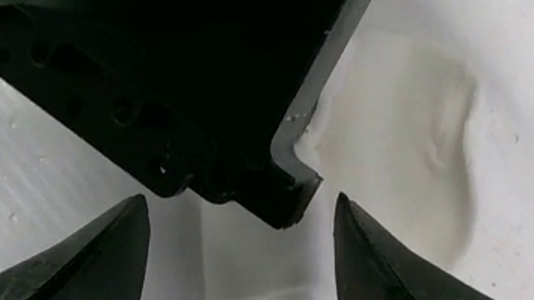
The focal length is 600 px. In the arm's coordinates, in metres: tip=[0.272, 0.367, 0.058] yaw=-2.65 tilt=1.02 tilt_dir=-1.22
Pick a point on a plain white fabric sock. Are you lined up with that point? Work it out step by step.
Plain white fabric sock: at (383, 140)
Going straight down, the gripper lands at: (238, 210)
Error right in the image ≈ 0.062 m
Error up in the image ≈ 0.026 m
Image right, in the arm's axes = (cos(yaw), sin(yaw)) = (cos(-2.65), sin(-2.65)) = (-0.882, -0.472)
Image up, in the arm's axes = (-sin(yaw), cos(yaw)) = (0.472, -0.882)
Move = error right × image right + error up × image up = 0.062 × (-0.882, -0.472) + 0.026 × (0.472, -0.882) = (-0.042, -0.052) m
Target = tip + move = (0.272, 0.367) + (-0.042, -0.052) = (0.230, 0.315) m
Length of the move = √((-0.042)² + (-0.052)²) = 0.067 m
Lined up (within 0.02 m)? 0.067 ≥ 0.02, so no
